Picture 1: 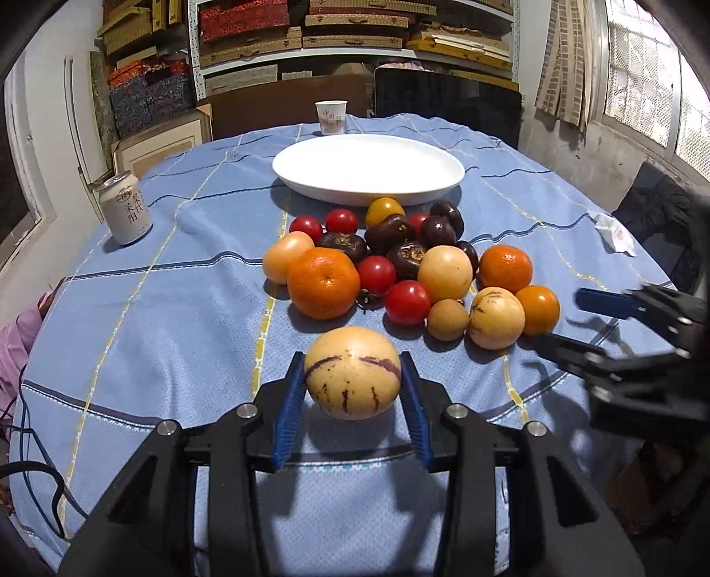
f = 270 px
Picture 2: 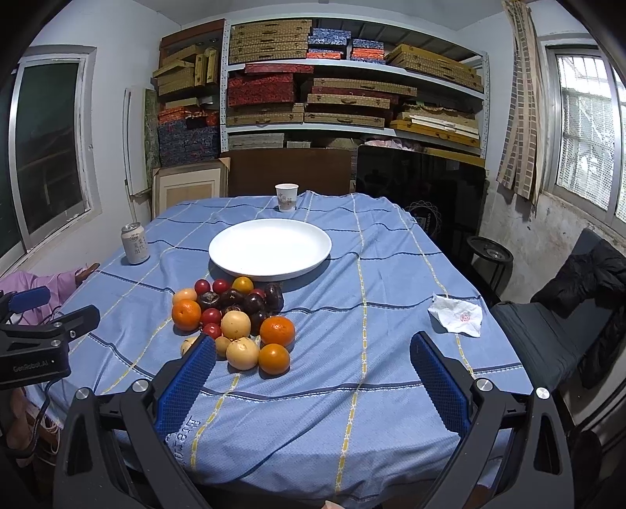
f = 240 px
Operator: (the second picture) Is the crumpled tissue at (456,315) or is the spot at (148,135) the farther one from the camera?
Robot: the spot at (148,135)
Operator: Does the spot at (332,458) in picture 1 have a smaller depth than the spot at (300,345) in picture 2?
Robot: yes
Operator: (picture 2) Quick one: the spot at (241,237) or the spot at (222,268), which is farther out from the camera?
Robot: the spot at (241,237)
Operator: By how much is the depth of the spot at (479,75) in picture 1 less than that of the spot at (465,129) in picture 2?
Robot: 16.8 cm
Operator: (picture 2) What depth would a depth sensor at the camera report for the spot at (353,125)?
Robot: 137.7 cm
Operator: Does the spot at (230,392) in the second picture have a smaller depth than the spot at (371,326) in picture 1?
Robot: no
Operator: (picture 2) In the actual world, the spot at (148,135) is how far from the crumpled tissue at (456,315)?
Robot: 209.7 cm
